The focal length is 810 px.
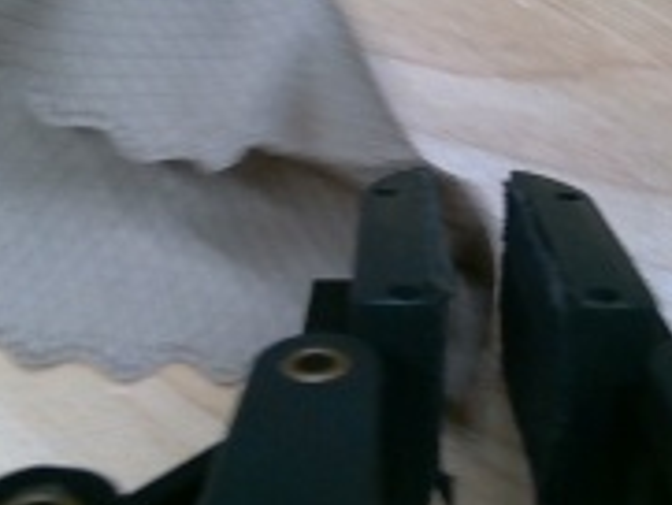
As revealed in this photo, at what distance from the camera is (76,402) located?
11.8 centimetres

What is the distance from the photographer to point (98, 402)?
0.12m

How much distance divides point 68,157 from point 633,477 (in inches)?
3.30

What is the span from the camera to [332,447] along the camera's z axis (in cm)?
6.1

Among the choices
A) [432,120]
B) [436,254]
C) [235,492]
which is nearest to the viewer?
[235,492]

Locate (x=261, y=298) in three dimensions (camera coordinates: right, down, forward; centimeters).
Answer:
(-0.9, 0.6, 10.4)

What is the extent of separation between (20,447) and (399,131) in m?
0.07

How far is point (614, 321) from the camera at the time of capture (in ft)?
0.24

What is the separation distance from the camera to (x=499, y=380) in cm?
10.1

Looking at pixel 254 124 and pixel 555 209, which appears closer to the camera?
pixel 555 209

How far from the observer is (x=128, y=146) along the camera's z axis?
113 millimetres

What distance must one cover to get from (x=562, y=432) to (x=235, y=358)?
44mm

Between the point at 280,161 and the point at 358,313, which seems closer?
the point at 358,313

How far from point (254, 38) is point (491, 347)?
0.184 ft

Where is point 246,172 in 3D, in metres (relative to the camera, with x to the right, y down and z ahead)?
(-0.012, -0.011, 0.111)

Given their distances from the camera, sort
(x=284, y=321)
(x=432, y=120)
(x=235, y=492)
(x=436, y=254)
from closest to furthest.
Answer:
(x=235, y=492), (x=436, y=254), (x=284, y=321), (x=432, y=120)

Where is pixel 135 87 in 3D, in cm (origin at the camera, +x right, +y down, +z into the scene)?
(-2.8, -2.4, 11.6)

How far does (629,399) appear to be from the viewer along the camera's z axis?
74mm

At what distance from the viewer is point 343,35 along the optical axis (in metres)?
0.12

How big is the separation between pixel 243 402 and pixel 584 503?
35 mm

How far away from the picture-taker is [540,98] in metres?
0.13

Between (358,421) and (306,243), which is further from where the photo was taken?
(306,243)

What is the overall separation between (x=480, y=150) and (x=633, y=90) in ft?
0.09
